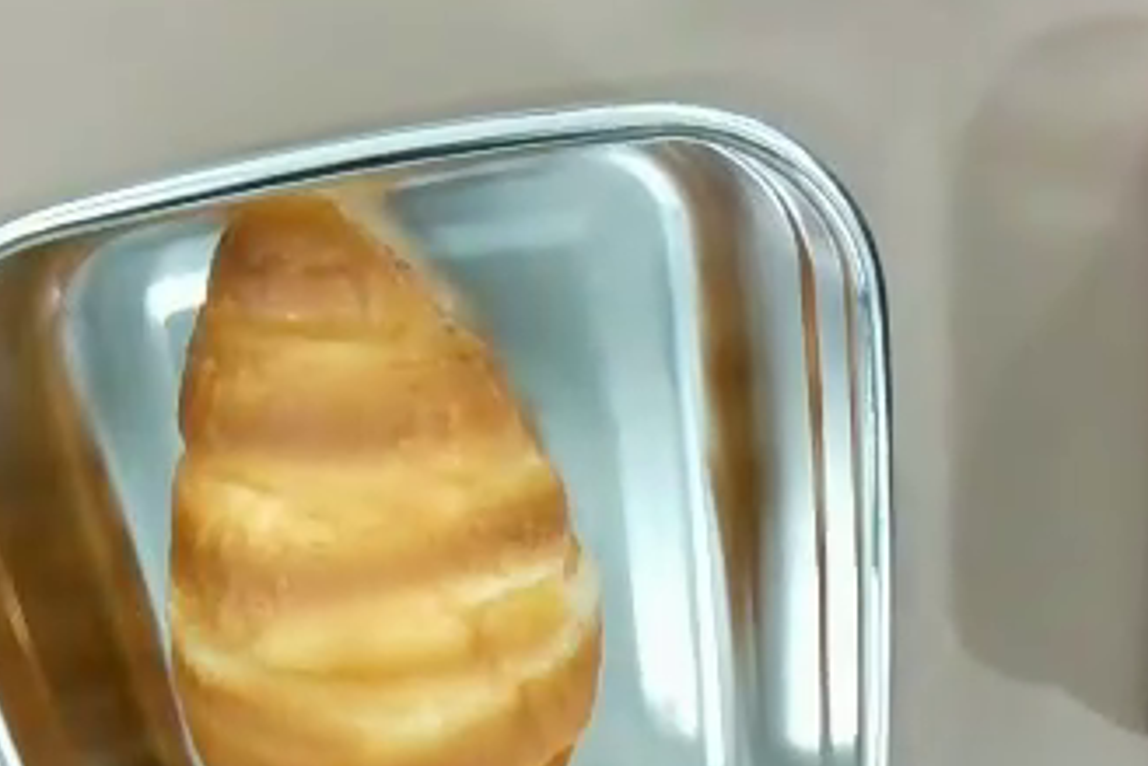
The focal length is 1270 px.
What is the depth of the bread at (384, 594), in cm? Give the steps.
Physical size ~ 6.5 cm
Edge pixels: (169, 594), (596, 594)
Apparent size = 596 - 169 = 427 px
Depth = focal length * physical size / apparent size = 1270 * 6.5 / 427 = 19.3 cm
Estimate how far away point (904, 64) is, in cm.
20.0
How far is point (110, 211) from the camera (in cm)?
14.1
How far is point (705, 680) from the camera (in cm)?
23.5
